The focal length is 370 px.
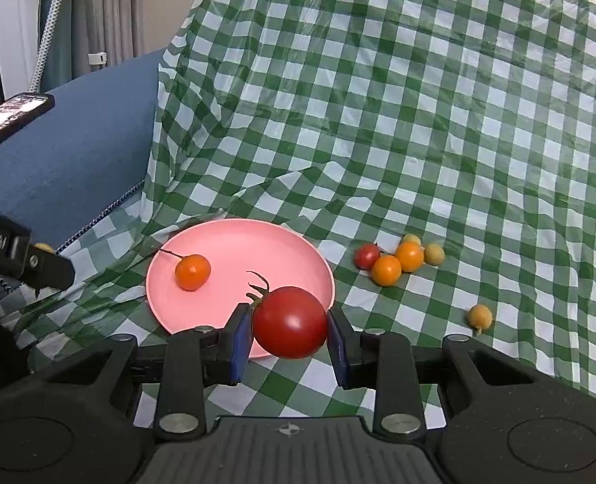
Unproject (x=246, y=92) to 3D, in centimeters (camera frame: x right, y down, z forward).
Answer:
(-8.9, -26.2, 62.0)

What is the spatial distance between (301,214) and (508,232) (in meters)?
0.33

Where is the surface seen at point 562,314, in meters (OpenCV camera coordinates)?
(0.364, 0.103, 0.420)

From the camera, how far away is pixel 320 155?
24.29 inches

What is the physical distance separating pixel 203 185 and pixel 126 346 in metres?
0.47

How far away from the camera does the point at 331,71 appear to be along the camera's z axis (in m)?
0.61

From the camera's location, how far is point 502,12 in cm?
51.6

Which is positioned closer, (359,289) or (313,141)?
(359,289)

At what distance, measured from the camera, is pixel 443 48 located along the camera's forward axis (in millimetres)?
565

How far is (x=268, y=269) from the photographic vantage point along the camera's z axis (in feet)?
1.42

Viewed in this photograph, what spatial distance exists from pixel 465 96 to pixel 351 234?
1.085 feet

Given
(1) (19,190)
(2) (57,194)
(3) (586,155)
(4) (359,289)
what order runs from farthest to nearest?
1. (3) (586,155)
2. (4) (359,289)
3. (2) (57,194)
4. (1) (19,190)

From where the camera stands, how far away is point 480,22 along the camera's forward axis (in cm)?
53.6

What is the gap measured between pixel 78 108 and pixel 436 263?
49.9 cm

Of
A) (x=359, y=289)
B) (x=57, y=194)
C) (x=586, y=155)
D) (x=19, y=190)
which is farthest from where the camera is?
(x=586, y=155)

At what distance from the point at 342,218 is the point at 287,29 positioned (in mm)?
372

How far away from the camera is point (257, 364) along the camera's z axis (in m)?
0.34

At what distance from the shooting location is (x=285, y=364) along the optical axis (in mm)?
348

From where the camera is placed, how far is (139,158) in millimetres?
462

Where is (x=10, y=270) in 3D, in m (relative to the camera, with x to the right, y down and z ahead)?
(-0.107, 0.012, 0.111)

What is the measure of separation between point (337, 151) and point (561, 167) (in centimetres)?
40.5

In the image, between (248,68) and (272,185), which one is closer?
(272,185)

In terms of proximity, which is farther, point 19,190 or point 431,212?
point 431,212
